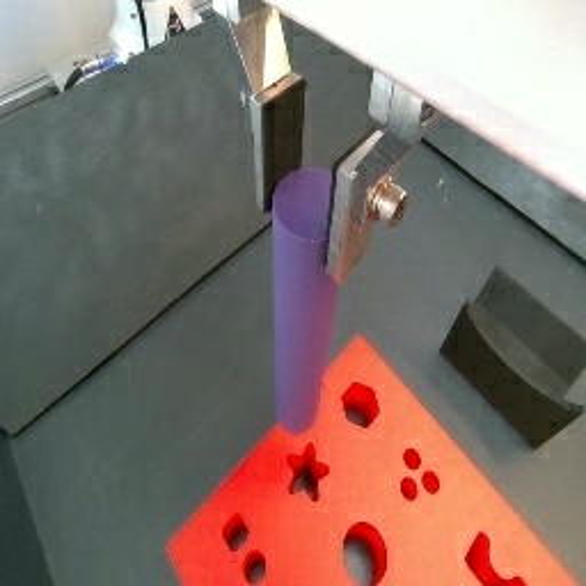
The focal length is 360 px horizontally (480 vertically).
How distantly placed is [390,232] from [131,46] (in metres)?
0.58

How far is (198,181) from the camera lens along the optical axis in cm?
43.7

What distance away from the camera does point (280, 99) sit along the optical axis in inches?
5.48

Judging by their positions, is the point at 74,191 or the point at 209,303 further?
the point at 209,303

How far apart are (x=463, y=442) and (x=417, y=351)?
87 mm

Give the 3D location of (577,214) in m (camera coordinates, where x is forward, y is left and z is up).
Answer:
(0.496, -0.408, 0.086)

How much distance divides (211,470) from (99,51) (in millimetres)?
688

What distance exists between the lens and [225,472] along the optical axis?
352 mm

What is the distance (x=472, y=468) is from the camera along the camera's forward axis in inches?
12.06

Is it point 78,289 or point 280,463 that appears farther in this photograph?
point 78,289

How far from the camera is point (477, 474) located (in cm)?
30.4

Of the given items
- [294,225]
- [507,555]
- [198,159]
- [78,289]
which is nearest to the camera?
[294,225]

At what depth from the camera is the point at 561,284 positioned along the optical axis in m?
0.46

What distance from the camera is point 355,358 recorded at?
1.162ft

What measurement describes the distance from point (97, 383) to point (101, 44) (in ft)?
1.90

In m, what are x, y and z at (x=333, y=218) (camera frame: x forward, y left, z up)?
(0.129, -0.017, 0.021)

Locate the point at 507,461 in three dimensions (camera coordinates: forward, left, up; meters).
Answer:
(0.358, -0.222, -0.125)

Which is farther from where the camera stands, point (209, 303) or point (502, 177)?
point (502, 177)

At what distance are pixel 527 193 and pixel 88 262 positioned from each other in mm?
589

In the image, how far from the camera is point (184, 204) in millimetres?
431

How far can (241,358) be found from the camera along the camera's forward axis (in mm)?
409

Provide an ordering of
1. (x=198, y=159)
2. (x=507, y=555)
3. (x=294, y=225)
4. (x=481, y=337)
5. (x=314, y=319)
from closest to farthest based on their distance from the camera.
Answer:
1. (x=294, y=225)
2. (x=314, y=319)
3. (x=507, y=555)
4. (x=481, y=337)
5. (x=198, y=159)

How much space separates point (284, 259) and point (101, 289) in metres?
0.31
